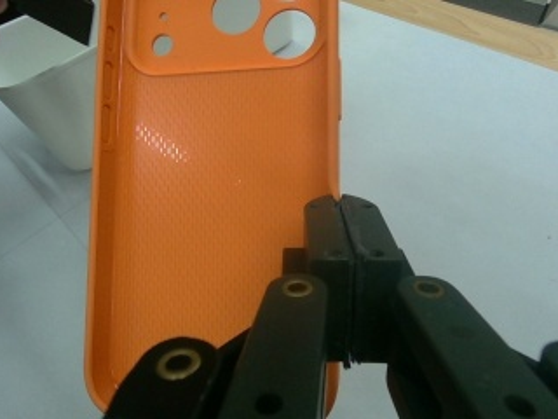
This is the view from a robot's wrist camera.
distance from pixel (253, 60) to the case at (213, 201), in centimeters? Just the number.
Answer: 4.4
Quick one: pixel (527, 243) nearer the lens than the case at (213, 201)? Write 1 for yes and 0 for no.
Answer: 0
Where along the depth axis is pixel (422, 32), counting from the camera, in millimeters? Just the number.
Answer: 395
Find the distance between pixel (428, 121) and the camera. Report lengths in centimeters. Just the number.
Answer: 31.5
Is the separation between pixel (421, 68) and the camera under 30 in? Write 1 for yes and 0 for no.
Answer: 1
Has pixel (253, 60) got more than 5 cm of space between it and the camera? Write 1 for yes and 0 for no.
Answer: 1
